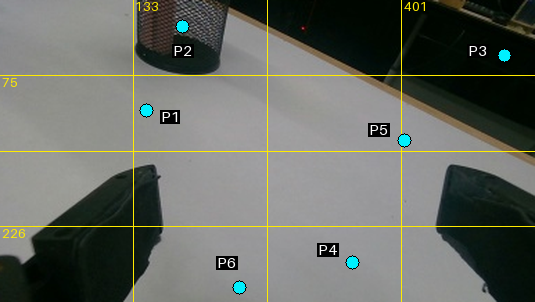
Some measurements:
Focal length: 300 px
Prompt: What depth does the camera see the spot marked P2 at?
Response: In camera coordinates, the spot marked P2 has a depth of 26.2 centimetres.

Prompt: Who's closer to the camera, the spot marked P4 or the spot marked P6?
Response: Of the spot marked P4 and the spot marked P6, the shallower in depth is the spot marked P6.

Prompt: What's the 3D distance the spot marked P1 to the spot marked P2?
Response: As the crow flies, the spot marked P1 to the spot marked P2 is 8.6 centimetres.

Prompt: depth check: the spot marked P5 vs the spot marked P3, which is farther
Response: As for the spot marked P5 and the spot marked P3, the farther away is the spot marked P3.

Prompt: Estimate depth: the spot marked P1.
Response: The camera is separated from the spot marked P1 by 22.7 centimetres.

